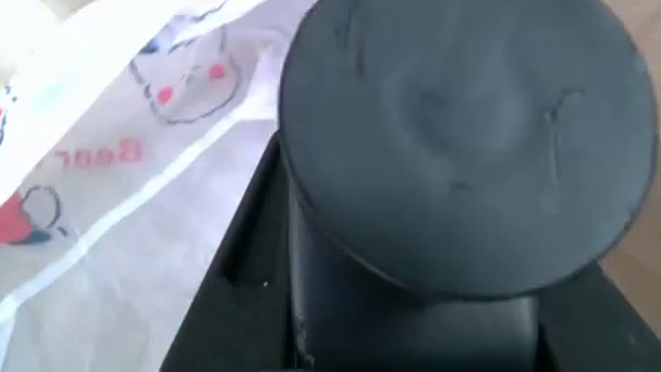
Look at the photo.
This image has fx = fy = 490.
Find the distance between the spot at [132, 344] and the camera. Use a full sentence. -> From the lens, the spot at [132, 344] is about 300 mm away.
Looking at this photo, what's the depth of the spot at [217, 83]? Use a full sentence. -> The spot at [217, 83] lies at roughly 368 mm from the camera.
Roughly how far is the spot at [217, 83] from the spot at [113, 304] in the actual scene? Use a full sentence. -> The 3D distance between the spot at [217, 83] and the spot at [113, 304] comes to 171 mm.
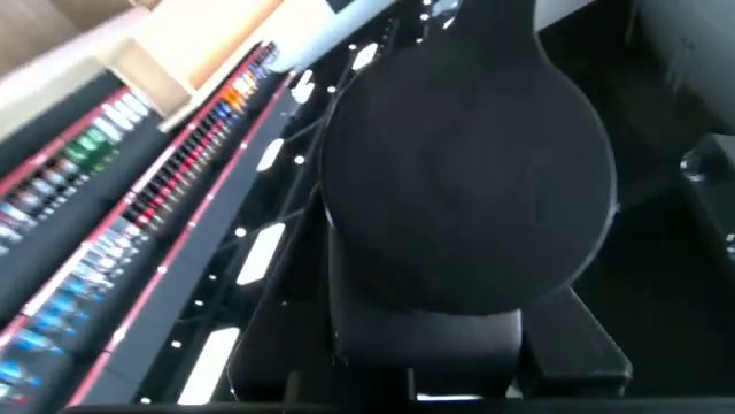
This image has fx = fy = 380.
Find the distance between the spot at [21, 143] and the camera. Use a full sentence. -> From the lens, the spot at [21, 143] is about 548 mm away.
